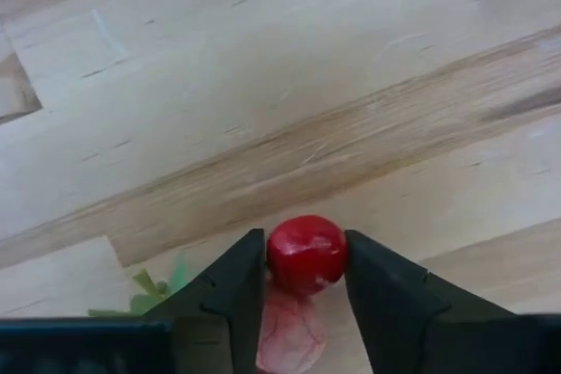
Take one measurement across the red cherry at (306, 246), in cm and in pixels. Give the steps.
Real size ≈ 2.4 cm
Endpoints: (306, 215), (306, 295)
Apparent size = 295 − 215 = 80 px
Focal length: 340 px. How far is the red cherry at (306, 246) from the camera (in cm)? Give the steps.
Depth = focal length × real size / apparent size = 340 × 2.4 / 80 = 10.2 cm
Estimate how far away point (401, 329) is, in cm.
6.9
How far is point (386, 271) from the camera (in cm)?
7.5
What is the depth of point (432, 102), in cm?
10.2
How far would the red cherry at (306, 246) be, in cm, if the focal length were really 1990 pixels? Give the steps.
Depth = focal length × real size / apparent size = 1990 × 2.4 / 80 = 59.7 cm
